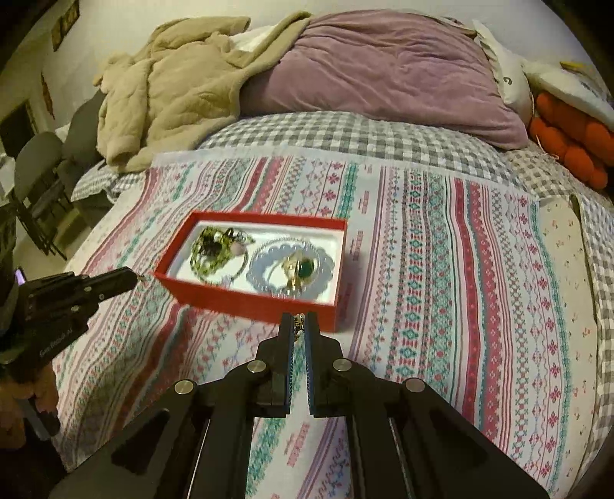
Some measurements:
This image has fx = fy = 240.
How far into the scene is the patterned cloth at (441, 268), counting from the camera? Tell me briefly.
About 23.3cm.
distance camera the red box at (251, 297)
Tell me briefly.
Its depth is about 18.8cm.
Give me the direct distance from the spot at pixel (185, 240) to the red box at (251, 297). Tell me briefly.
It comes to 12.3cm.
How far back from the lens is the spot at pixel (245, 304)? Tell me briefly.
I'd estimate 20.1cm.
What's the distance between the spot at pixel (332, 243) and the patterned cloth at (441, 268)? Tell me briefly.
Around 13.0cm.
Please give distance of the spot at pixel (366, 199) from the spot at pixel (330, 96). Tell me briefly.
It's about 37.0cm.
